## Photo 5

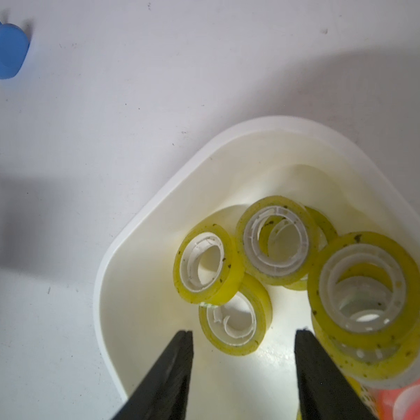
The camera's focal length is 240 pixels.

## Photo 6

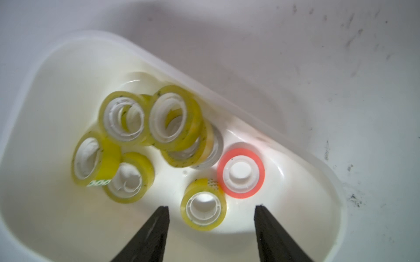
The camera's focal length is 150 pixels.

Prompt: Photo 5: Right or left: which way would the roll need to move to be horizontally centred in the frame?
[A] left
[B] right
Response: A

